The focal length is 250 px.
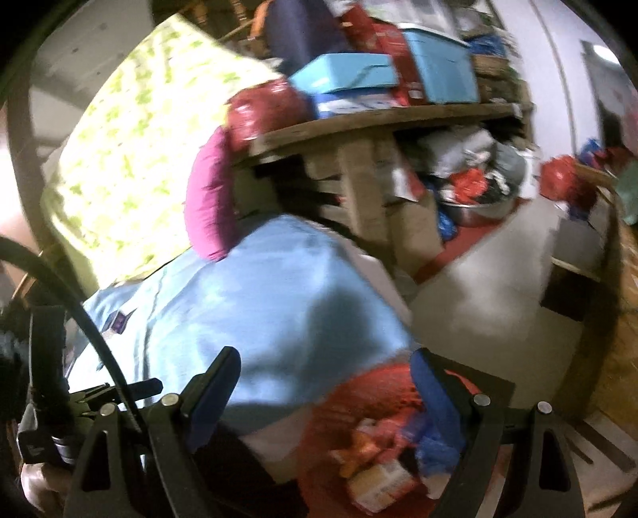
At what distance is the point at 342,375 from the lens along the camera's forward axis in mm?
313

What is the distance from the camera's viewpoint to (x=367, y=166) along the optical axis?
613 mm

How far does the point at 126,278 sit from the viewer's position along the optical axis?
0.804 meters

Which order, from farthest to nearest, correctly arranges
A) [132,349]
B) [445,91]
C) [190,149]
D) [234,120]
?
1. [190,149]
2. [445,91]
3. [234,120]
4. [132,349]

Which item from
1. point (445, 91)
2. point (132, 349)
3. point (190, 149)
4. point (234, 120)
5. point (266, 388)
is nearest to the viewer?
point (266, 388)

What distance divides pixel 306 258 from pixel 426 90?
0.725m

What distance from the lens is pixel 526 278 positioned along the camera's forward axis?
0.725 m

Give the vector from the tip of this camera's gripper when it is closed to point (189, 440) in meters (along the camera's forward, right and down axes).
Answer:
(-0.070, -0.045, 0.016)

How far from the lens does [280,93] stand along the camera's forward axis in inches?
17.98

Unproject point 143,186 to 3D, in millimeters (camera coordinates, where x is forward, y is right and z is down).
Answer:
(909, -887, -466)

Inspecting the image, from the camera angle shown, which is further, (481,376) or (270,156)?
(270,156)

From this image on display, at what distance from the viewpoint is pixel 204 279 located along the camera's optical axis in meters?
0.550

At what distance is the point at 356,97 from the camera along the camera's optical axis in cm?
53.6

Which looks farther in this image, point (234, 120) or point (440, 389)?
point (234, 120)

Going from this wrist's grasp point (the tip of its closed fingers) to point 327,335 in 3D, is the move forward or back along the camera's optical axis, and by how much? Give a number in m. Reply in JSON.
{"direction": "forward", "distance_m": 0.192}

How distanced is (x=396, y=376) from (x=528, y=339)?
23.55 inches

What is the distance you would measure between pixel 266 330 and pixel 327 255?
0.165 metres

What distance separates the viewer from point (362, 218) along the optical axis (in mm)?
672

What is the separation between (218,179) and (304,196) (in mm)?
546

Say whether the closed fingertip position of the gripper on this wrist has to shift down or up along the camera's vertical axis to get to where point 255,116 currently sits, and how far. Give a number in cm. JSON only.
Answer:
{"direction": "up", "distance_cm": 41.8}

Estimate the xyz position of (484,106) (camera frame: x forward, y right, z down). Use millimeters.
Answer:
(701, 725, -781)

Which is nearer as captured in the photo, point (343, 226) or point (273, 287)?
point (273, 287)

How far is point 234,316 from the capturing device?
393 millimetres

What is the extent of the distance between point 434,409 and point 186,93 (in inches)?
42.51

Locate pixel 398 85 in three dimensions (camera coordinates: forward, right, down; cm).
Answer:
(53.4, 22.8, -58.2)

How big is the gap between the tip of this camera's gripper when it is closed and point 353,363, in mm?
204

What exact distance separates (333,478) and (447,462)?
149 millimetres
